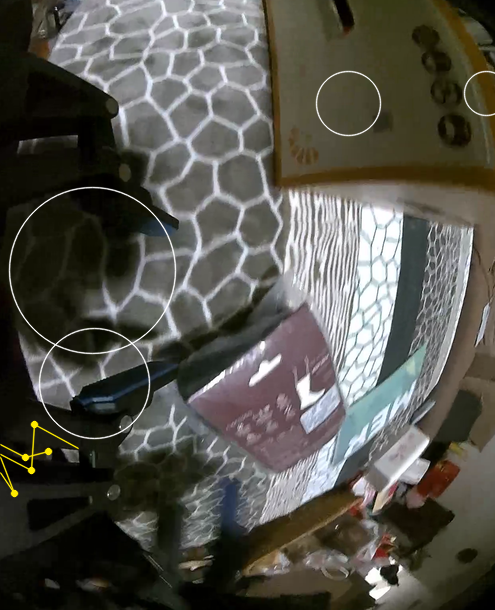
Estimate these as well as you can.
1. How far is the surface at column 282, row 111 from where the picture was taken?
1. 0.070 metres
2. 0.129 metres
2. 0.129 metres
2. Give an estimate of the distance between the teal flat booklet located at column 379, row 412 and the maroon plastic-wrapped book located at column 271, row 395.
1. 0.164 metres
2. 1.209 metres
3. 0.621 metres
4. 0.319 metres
4. 0.319 metres
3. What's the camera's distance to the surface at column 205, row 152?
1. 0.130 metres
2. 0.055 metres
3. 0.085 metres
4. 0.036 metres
1. 0.130 metres
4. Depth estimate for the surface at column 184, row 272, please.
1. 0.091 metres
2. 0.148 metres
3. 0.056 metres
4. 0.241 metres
2. 0.148 metres
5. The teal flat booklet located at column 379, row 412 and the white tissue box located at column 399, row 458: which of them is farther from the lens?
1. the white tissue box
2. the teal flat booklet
1. the white tissue box
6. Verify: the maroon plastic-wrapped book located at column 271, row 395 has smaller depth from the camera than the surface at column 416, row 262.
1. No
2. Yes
2. Yes
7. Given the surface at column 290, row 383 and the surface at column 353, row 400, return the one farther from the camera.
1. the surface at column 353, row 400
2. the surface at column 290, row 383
1. the surface at column 353, row 400
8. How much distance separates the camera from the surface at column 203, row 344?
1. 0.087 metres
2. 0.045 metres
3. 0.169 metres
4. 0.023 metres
3. 0.169 metres
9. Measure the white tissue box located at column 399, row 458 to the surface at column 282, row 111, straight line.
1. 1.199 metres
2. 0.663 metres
2. 0.663 metres
